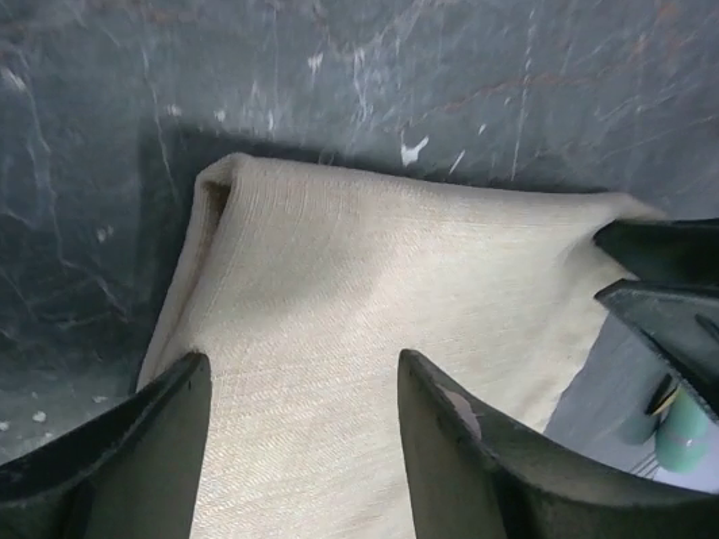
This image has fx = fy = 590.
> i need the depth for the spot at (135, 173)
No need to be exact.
11 centimeters.
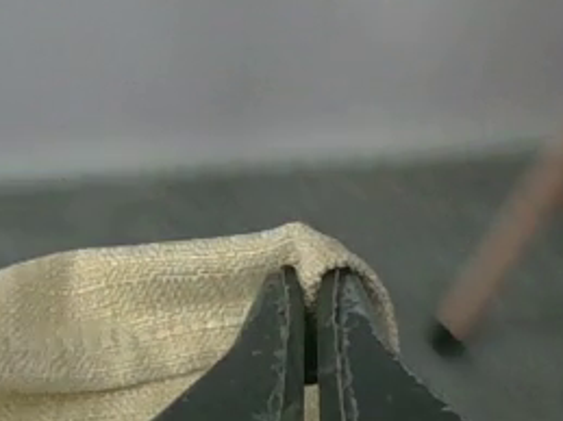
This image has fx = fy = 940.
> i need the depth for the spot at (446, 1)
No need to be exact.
67 centimeters.
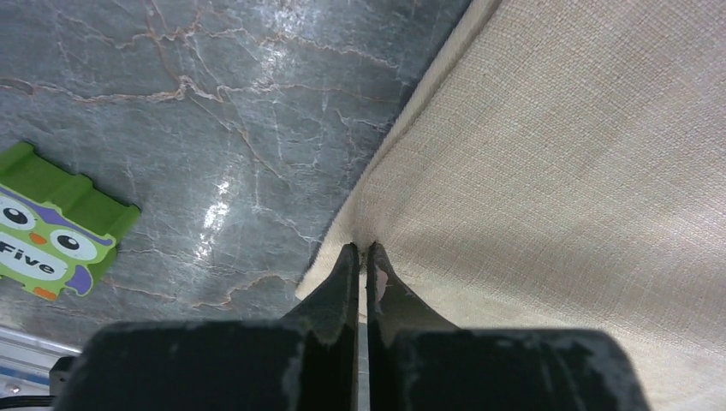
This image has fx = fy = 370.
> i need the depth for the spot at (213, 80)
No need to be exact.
12 centimeters.
